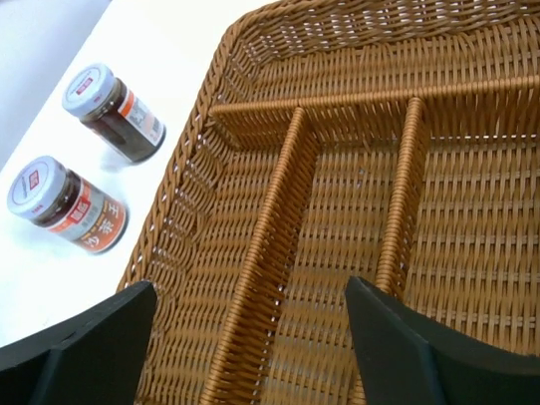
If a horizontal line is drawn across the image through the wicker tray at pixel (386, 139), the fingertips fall below it.
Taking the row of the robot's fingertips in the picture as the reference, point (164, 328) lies below it.
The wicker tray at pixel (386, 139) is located 203 millimeters from the end effector's fingertips.
